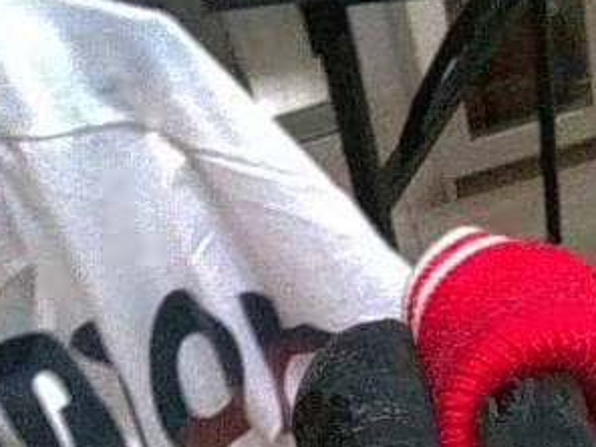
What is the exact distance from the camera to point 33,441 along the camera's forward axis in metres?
0.54

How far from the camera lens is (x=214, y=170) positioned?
0.41m

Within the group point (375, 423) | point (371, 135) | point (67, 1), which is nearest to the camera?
point (375, 423)

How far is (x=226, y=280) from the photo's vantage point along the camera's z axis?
0.45 meters

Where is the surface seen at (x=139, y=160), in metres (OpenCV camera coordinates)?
(-0.077, -0.030, 0.417)

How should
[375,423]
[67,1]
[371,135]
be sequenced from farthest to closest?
1. [371,135]
2. [67,1]
3. [375,423]

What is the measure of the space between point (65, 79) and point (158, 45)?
4.9 cm

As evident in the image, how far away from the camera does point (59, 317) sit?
490 millimetres

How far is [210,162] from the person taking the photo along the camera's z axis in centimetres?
41.0

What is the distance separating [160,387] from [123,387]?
2.7cm

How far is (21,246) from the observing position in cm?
46.1

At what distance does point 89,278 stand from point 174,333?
56 millimetres

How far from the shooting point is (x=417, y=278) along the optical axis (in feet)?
0.30

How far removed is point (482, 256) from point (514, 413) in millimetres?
25

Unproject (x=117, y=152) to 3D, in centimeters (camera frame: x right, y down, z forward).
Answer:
(-8.7, -3.4, 41.3)

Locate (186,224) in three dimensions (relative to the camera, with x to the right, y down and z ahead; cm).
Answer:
(-5.7, 0.1, 43.5)

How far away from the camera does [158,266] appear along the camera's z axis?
44.6cm

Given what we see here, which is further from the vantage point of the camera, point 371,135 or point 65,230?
point 371,135

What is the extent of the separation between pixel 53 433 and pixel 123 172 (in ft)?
0.69

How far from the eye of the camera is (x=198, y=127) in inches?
15.84

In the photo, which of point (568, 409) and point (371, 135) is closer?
point (568, 409)

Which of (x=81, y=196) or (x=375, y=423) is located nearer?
(x=375, y=423)

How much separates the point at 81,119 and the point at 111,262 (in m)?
0.08
